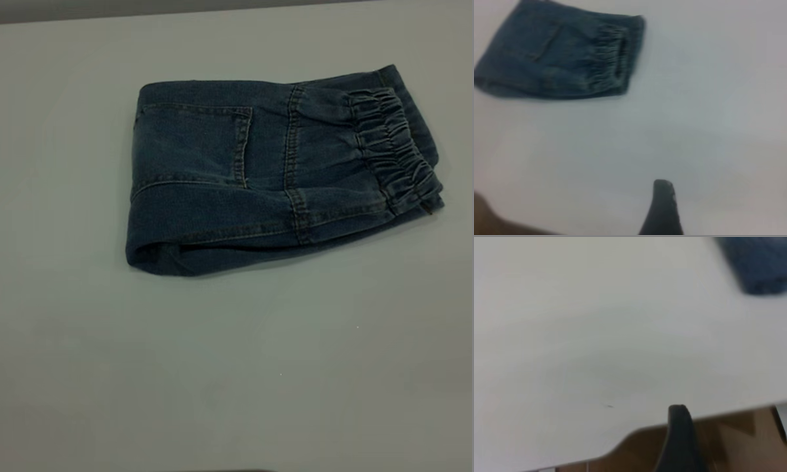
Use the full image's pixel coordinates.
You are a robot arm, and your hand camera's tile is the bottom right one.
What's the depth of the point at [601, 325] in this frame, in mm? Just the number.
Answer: 438
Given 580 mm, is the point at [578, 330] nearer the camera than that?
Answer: yes
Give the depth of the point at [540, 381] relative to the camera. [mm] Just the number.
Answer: 397
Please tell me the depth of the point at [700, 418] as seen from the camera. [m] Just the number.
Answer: 0.375
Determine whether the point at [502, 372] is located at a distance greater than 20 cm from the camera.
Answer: yes
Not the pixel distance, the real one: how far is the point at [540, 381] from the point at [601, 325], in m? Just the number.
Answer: 0.116
